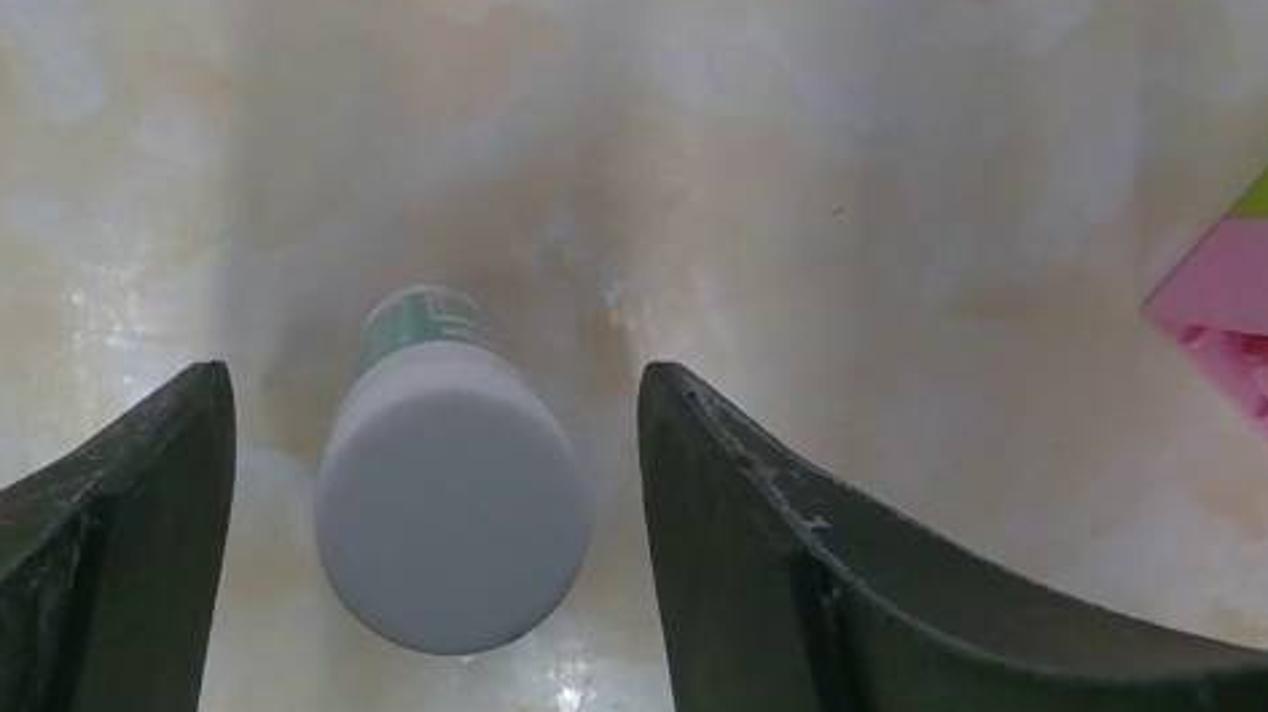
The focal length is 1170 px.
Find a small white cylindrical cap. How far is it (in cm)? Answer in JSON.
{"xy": [455, 498], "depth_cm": 8.1}
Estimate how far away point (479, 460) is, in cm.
8.1
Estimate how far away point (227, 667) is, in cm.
16.3
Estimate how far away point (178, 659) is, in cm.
11.7
